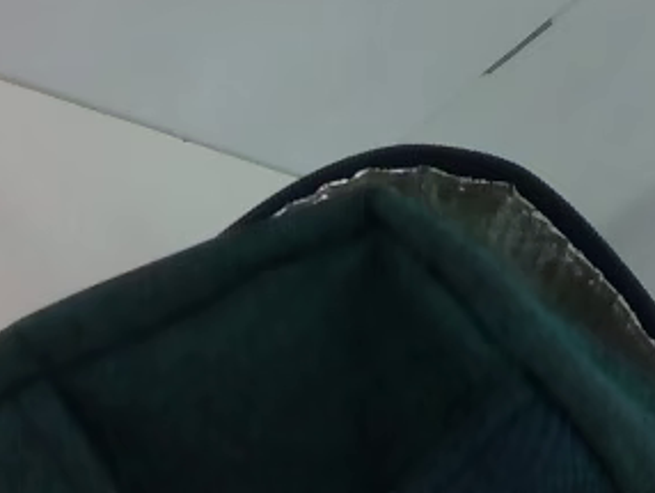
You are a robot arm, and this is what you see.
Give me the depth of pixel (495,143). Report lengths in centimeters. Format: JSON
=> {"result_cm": 76.4}
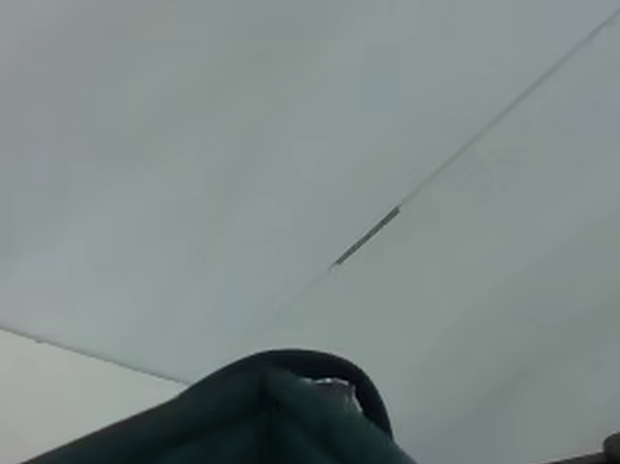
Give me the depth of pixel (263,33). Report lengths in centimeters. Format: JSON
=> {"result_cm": 54.3}
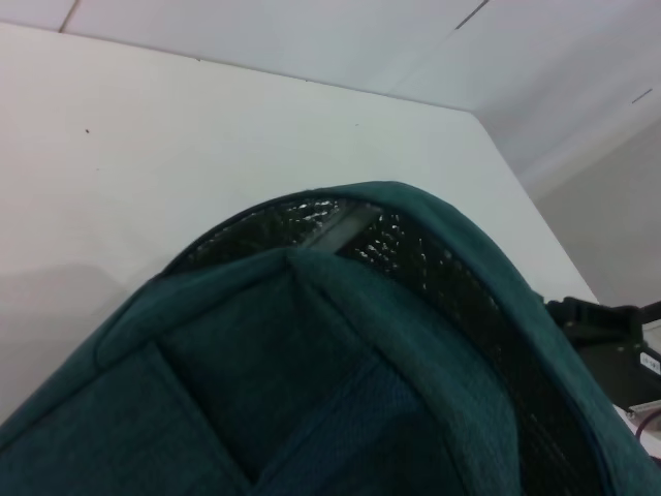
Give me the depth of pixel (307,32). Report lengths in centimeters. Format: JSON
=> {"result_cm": 51.6}
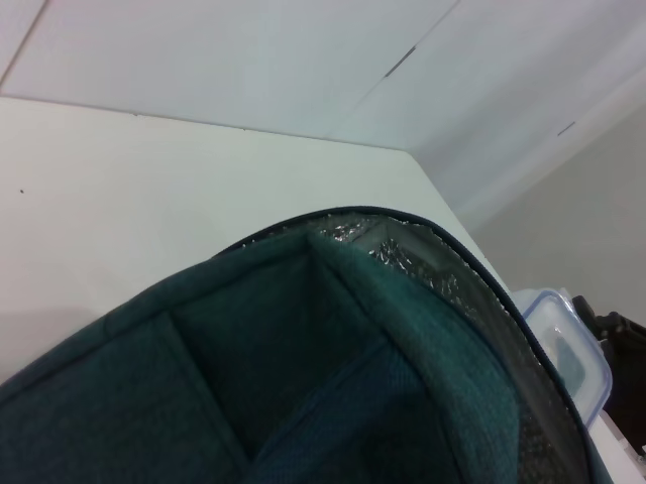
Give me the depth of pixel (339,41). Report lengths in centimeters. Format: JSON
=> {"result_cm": 54.2}
